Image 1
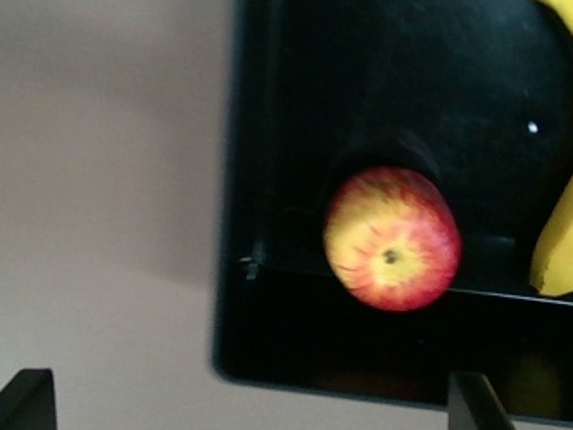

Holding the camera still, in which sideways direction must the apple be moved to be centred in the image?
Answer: left
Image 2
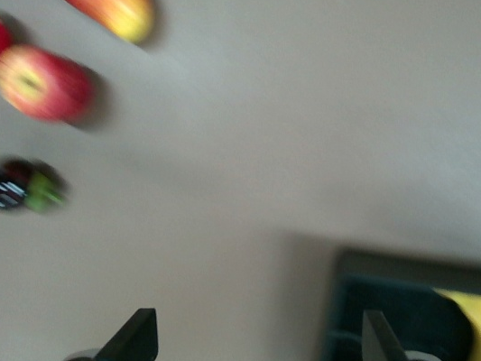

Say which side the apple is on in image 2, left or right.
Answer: left
